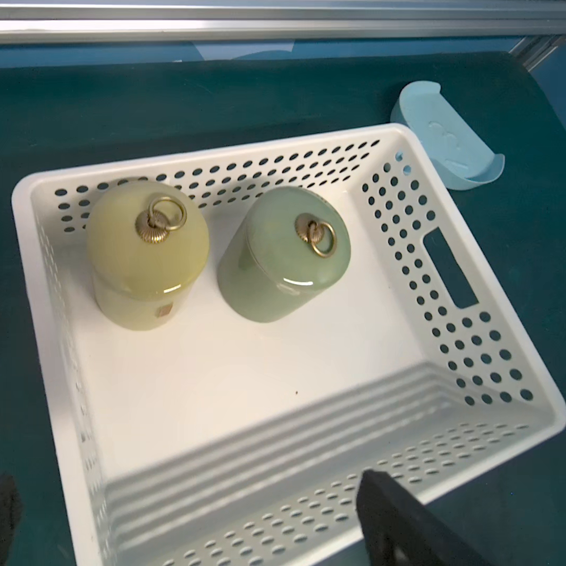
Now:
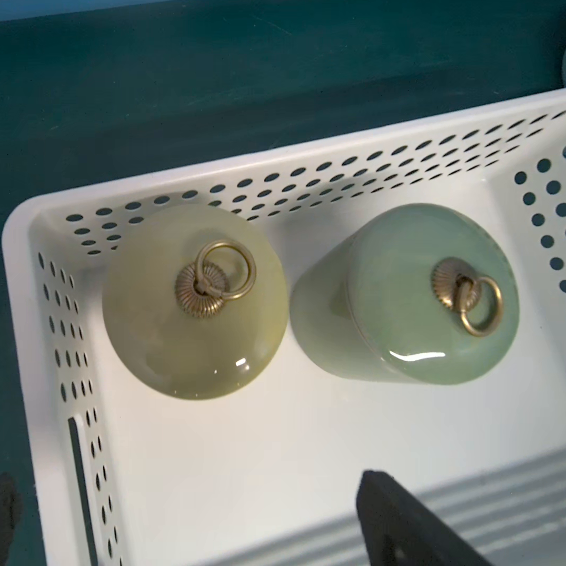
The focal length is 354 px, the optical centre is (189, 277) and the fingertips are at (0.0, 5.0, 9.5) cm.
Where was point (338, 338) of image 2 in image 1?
[248, 287]
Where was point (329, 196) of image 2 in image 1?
[239, 194]
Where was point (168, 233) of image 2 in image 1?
[130, 194]
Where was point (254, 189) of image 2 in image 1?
[186, 181]
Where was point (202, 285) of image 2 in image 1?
[153, 221]
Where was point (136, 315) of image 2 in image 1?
[112, 242]
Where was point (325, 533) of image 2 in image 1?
[253, 434]
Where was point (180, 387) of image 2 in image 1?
[141, 286]
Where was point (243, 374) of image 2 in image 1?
[182, 279]
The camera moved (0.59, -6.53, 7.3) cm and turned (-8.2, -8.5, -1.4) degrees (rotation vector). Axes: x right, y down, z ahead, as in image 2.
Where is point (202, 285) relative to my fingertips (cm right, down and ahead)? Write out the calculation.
Match in image 1: (153, 221)
Lens distortion: small
Corrected for the turn = (153, 221) rotated by (8.2, 8.5, 1.4) degrees = (207, 167)
Shift in y = 167 - 285 = -118 px
Pixels from centre = 167 - 277 = -110 px
Depth = (focal length * move down - pixels from centre * move ahead) / shift = (354 * (-6.53) - (-110) * 7.3) / (-118) = (-2311.62 - (-803)) / (-118) = -1508.62 / (-118) = 12.8 cm
Right of the camera = (x - centre x) * depth / focal length = (202 - 189) * 12.8 / 354 = 0.5 cm
Down from the camera = (y - centre y) * depth / focal length = (285 - 277) * 12.8 / 354 = 0.3 cm
Offset = (right, down, depth) - fingertips = (0.5, 0.3, 12.8) - (0.0, 5.0, 9.5) = (0.5, -4.7, 3.3) cm
Between the fingers? no
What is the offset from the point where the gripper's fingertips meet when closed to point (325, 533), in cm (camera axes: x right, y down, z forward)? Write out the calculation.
Match in image 1: (253, 434)
Lens distortion: small
Corrected for the turn = (253, 434) rotated by (8.2, 8.5, 1.4) degrees = (301, 383)
Shift in y = 383 - 533 = -150 px
Pixels from centre = 383 - 277 = 106 px
Depth = (focal length * move down - pixels from centre * move ahead) / shift = (354 * (-6.53) - 106 * 7.3) / (-150) = (-2311.62 - 773.8) / (-150) = -3085.42 / (-150) = 20.6 cm
Right of the camera: about 7.9 cm
Down from the camera: about 13.9 cm
Offset = (right, down, depth) - fingertips = (7.9, 13.9, 20.6) - (0.0, 5.0, 9.5) = (7.9, 8.9, 11.1) cm
Between the fingers? no
